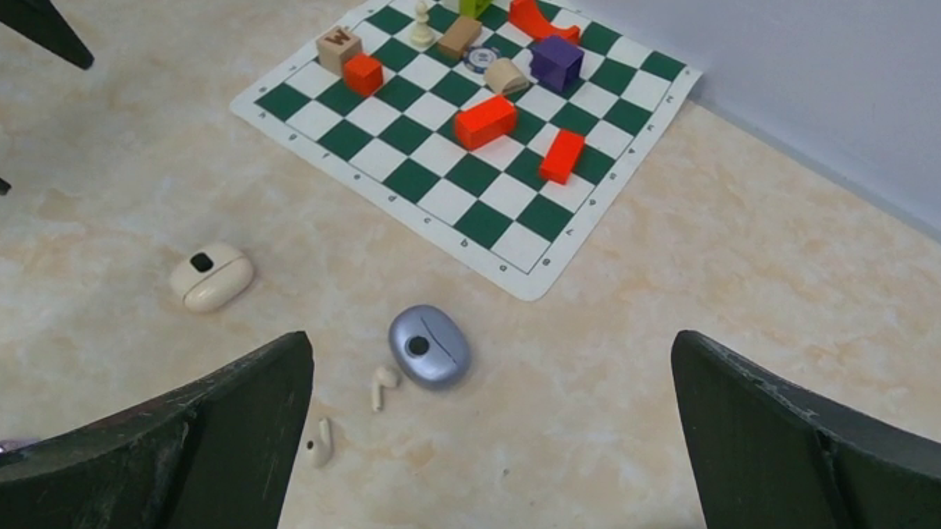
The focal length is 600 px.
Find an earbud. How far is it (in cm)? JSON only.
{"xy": [322, 446], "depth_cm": 38.6}
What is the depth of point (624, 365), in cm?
44.7
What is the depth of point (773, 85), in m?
0.572
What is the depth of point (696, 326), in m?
0.470
